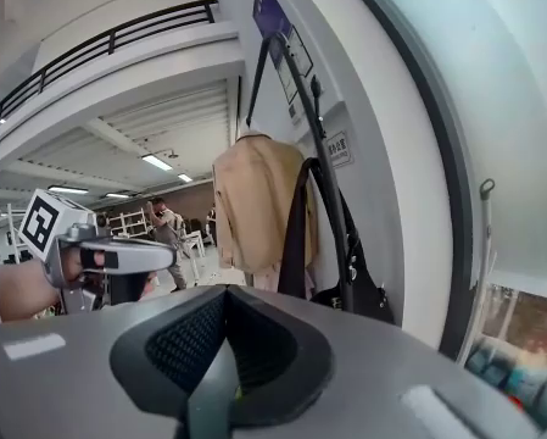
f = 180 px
**Question:** Depth reading at the bag near <366, 293>?
**Answer:** approximately 47.3 centimeters

**Question:** Is the surface at <380, 300> in front of the surface at <216, 188>, as seen from the camera?
**Answer:** yep

**Question:** Quick one: depth of the surface at <197, 201>?
**Answer:** approximately 534.0 centimeters

**Question:** Does the surface at <84, 135> fall at a range of less than 90 centimeters from the camera?
**Answer:** nope

